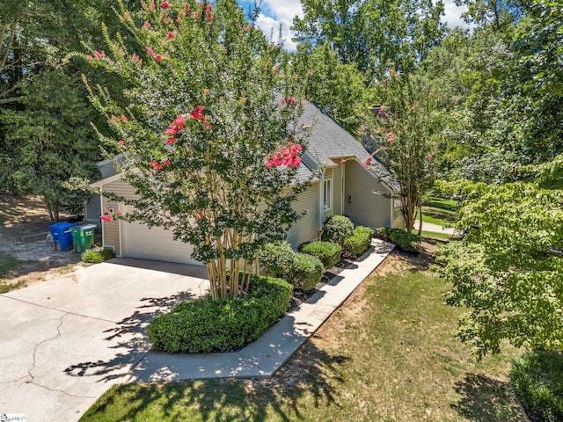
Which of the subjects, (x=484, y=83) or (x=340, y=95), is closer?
(x=484, y=83)

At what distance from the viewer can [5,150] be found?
53.6ft

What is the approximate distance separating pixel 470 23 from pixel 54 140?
2919cm

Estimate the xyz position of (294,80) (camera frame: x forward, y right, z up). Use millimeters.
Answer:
(7582, 274, 2809)

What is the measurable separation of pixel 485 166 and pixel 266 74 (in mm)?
6087

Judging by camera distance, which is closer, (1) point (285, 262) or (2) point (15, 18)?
(1) point (285, 262)

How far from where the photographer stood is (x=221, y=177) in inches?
274

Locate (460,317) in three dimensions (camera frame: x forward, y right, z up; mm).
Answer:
(5855, 2973, -1775)

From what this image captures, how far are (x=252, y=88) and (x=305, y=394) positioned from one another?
5608 millimetres

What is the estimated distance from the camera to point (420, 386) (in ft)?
20.1

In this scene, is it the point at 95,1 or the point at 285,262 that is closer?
the point at 285,262

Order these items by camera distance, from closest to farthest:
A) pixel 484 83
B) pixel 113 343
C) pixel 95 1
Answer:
pixel 113 343 → pixel 484 83 → pixel 95 1

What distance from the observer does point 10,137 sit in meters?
15.0

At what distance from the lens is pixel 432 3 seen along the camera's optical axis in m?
38.8

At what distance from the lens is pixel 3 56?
16.7m

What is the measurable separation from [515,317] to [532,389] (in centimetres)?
154

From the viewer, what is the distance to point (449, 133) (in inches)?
509

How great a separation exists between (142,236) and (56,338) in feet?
18.9

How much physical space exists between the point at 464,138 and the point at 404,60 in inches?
982

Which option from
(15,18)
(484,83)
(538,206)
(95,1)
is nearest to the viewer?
(538,206)

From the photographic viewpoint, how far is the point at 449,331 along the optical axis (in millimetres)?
8250

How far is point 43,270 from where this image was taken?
11.3 meters

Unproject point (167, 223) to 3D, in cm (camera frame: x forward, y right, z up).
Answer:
(739, -239, -27)
